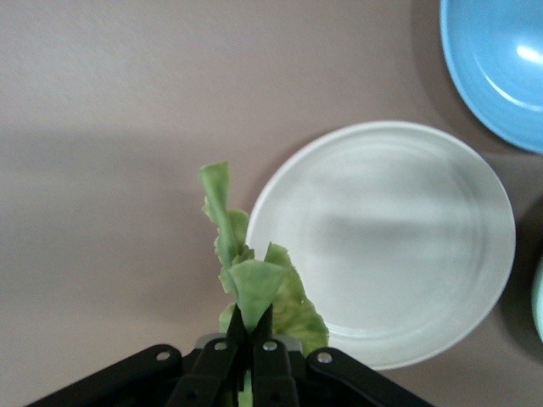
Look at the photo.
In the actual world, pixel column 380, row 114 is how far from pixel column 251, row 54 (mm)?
102 millimeters.

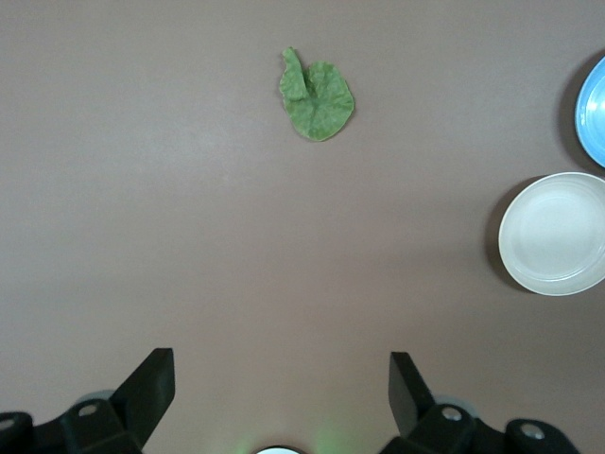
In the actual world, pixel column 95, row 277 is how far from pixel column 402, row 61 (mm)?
634 millimeters.

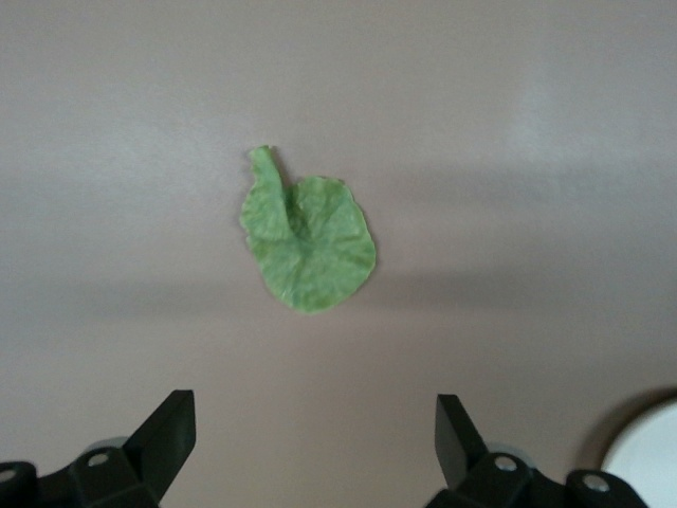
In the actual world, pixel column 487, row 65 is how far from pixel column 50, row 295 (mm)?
422 millimeters.

